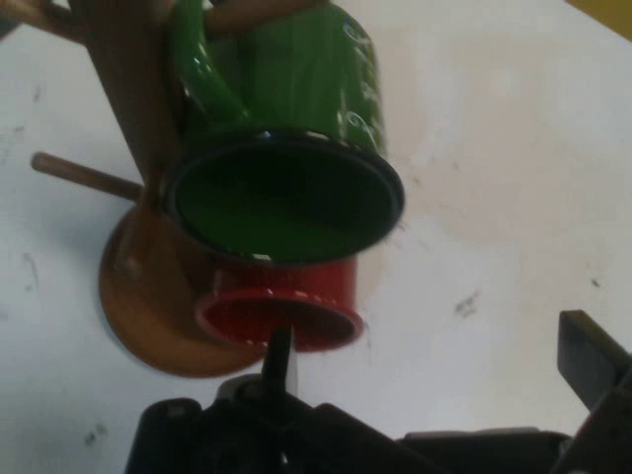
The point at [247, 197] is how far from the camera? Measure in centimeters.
26.2 cm.
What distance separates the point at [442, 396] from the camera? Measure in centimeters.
42.8 cm.
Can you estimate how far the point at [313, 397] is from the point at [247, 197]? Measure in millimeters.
207 mm.
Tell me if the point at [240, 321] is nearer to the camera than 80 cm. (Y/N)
Y.
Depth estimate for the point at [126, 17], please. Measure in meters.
0.171 m.
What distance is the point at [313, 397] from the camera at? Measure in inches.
16.6 in.
